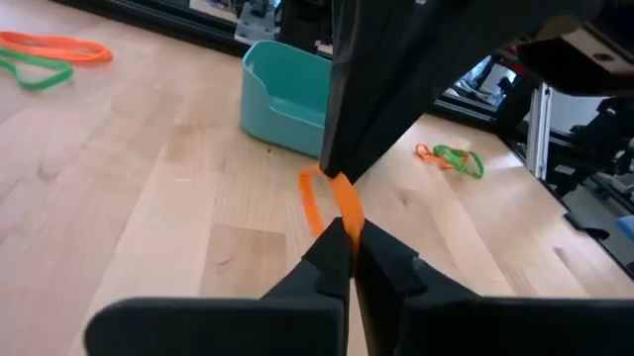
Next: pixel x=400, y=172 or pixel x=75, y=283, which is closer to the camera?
Pixel x=75, y=283.
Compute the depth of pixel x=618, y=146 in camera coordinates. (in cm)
58.7 cm.
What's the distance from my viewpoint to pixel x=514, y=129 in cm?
52.3 cm.
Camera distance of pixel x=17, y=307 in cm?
13.5 cm.
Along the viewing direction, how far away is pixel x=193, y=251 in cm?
18.4 cm.
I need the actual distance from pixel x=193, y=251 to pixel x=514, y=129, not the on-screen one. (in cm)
53.3 cm.
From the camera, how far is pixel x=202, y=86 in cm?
32.6 cm.
